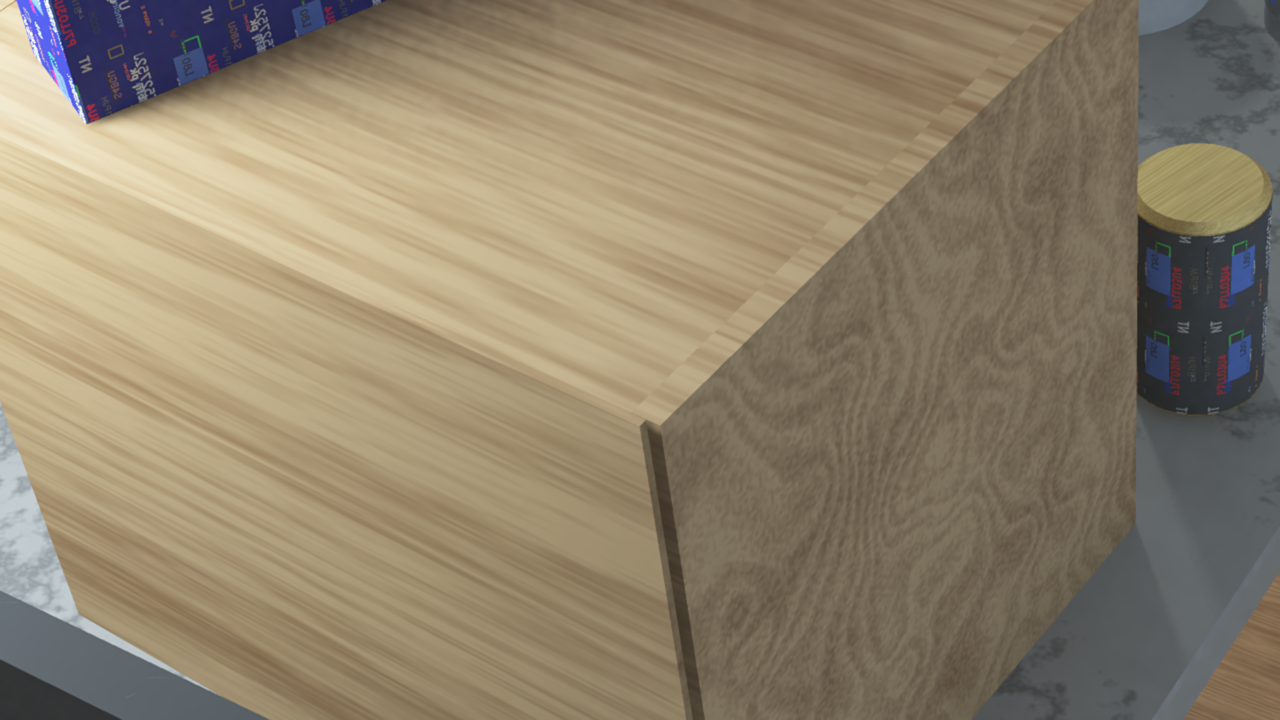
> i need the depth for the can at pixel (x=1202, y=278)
around 1.3 meters
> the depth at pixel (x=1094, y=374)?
around 1.2 meters
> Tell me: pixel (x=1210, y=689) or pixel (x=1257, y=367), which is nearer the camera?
pixel (x=1257, y=367)
